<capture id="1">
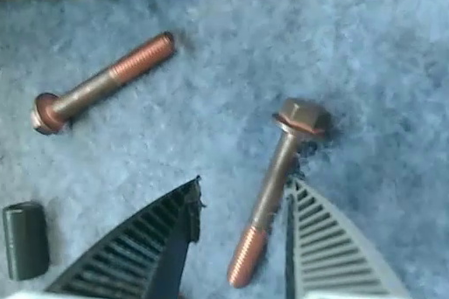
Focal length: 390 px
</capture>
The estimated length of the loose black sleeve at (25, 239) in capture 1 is 3.6 centimetres.
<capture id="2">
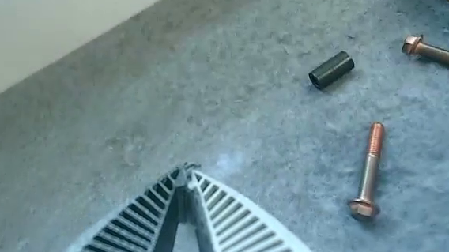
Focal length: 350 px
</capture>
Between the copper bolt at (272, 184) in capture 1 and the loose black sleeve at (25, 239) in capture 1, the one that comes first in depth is the copper bolt.
